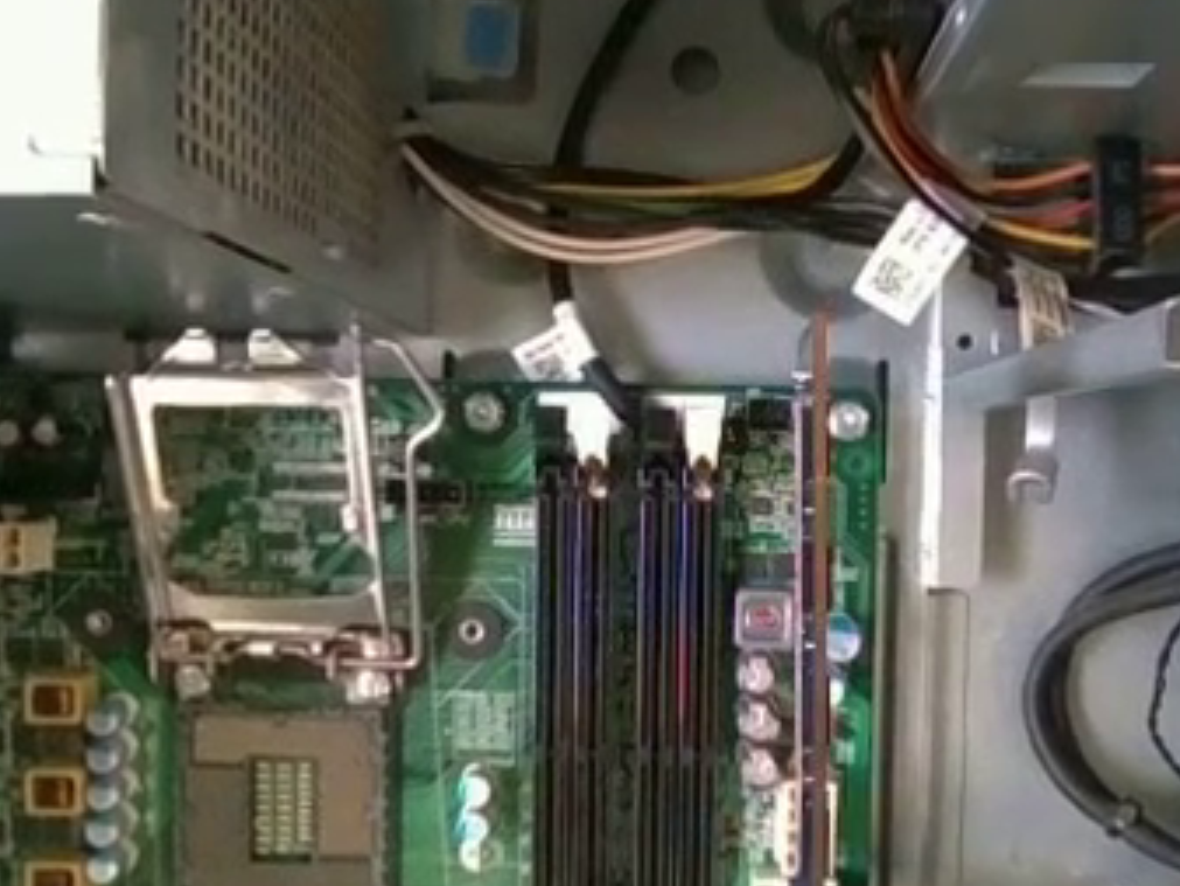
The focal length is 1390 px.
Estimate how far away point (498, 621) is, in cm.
27.7
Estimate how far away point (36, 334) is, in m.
0.28
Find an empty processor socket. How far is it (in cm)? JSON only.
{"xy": [281, 810], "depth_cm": 27.8}
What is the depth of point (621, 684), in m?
0.27
